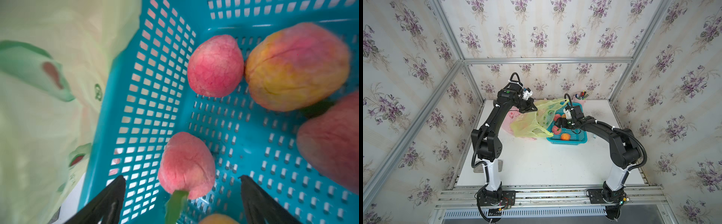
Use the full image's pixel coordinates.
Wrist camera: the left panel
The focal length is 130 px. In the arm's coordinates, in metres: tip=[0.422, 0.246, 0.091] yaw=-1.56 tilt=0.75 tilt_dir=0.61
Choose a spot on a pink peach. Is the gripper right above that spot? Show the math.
Pink peach: pixel (186, 165)
Going straight down, the gripper lands at: (196, 171)
Gap right in the picture ≈ -0.009 m
Gap up in the picture ≈ 0.005 m
Picture right, in the arm's axes = (cos(yaw), sin(yaw)) = (cos(-1.56), sin(-1.56)) = (0.011, -1.000)
Picture up, in the arm's axes = (-sin(yaw), cos(yaw)) = (1.000, 0.011)
Move = gap right * picture right + gap up * picture up = -0.009 * (0.011, -1.000) + 0.005 * (1.000, 0.011) = (0.005, 0.009) m
Target = tip + move = (0.422, 0.246) + (0.005, 0.009) = (0.427, 0.255) m
Length of the move = sqrt(0.005^2 + 0.009^2) = 0.010 m
Lined up (within 0.02 m)? 0.010 < 0.02, so yes
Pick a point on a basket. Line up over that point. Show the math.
Basket: pixel (155, 97)
Going straight down, the gripper lands at: (196, 171)
Gap right in the picture ≈ -0.050 m
Gap up in the picture ≈ 0.075 m
Picture right, in the arm's axes = (cos(yaw), sin(yaw)) = (cos(-1.56), sin(-1.56)) = (0.011, -1.000)
Picture up, in the arm's axes = (-sin(yaw), cos(yaw)) = (1.000, 0.011)
Move = gap right * picture right + gap up * picture up = -0.050 * (0.011, -1.000) + 0.075 * (1.000, 0.011) = (0.074, 0.051) m
Target = tip + move = (0.422, 0.246) + (0.074, 0.051) = (0.496, 0.297) m
Length of the move = sqrt(0.074^2 + 0.051^2) = 0.090 m
Lined up before moving (within 0.02 m)? 0.090 >= 0.02, so no
